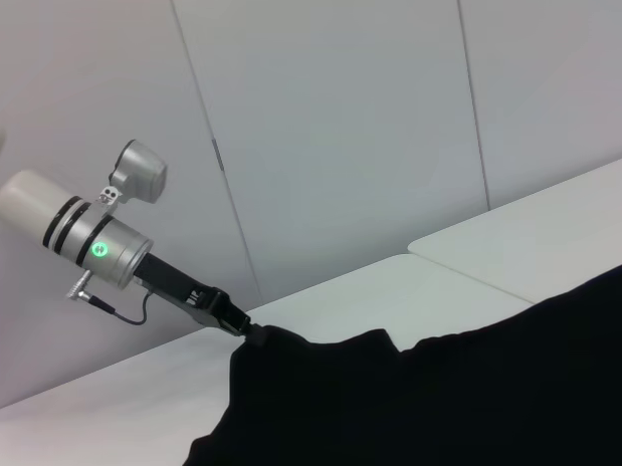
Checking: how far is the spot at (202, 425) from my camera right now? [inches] 23.5
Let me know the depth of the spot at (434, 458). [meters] 0.449
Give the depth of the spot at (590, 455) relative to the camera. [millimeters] 413
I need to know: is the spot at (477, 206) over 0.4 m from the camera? yes
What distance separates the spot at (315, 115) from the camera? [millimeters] 848
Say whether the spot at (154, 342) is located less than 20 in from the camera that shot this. no
